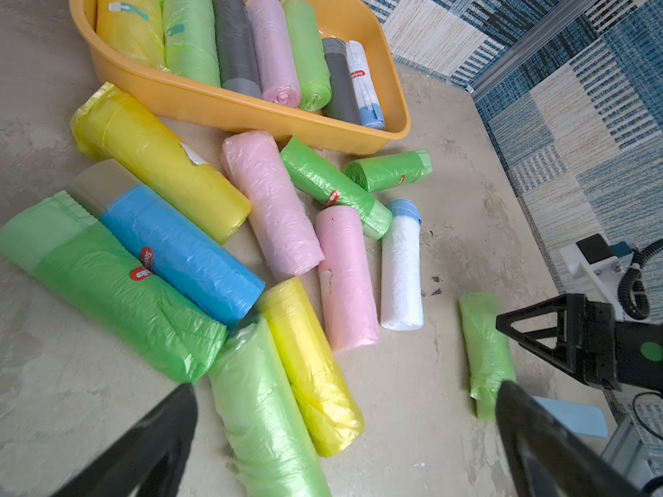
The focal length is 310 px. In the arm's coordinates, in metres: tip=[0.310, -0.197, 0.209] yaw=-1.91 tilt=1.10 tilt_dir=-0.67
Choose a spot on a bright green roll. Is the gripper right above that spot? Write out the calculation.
Bright green roll: at (255, 402)
Spot straight below the gripper: (225, 405)
Gap right in the picture: about 0.015 m
Gap up in the picture: about 0.001 m
Picture right, in the arm's axes = (cos(yaw), sin(yaw)) = (cos(-1.91), sin(-1.91)) = (-0.333, -0.943)
Picture up, in the arm's axes = (-sin(yaw), cos(yaw)) = (0.943, -0.333)
Move = gap right * picture right + gap up * picture up = 0.015 * (-0.333, -0.943) + 0.001 * (0.943, -0.333) = (-0.004, -0.014) m
Target = tip + move = (0.310, -0.197) + (-0.004, -0.014) = (0.306, -0.211) m
Distance to move = sqrt((-0.004)^2 + (-0.014)^2) = 0.015 m
Lined up (within 0.02 m)? 0.015 < 0.02, so yes
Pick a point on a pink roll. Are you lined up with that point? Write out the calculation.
Pink roll: at (343, 269)
Spot straight below the gripper: (225, 405)
Gap right in the picture: about 0.085 m
Gap up in the picture: about 0.106 m
Picture right, in the arm's axes = (cos(yaw), sin(yaw)) = (cos(-1.91), sin(-1.91)) = (-0.333, -0.943)
Picture up, in the arm's axes = (-sin(yaw), cos(yaw)) = (0.943, -0.333)
Move = gap right * picture right + gap up * picture up = 0.085 * (-0.333, -0.943) + 0.106 * (0.943, -0.333) = (0.072, -0.115) m
Target = tip + move = (0.310, -0.197) + (0.072, -0.115) = (0.382, -0.312) m
Distance to move = sqrt(0.072^2 + (-0.115)^2) = 0.136 m
Lined up (within 0.02 m)? 0.136 >= 0.02, so no
